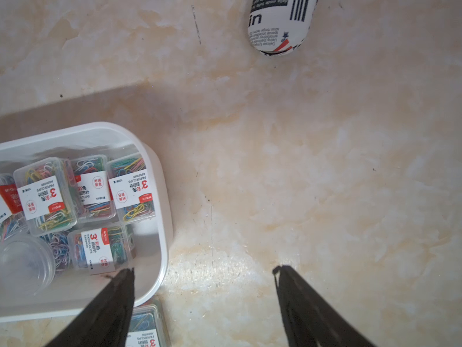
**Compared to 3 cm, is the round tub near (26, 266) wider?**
yes

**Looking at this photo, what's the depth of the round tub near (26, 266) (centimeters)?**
about 20.6 cm

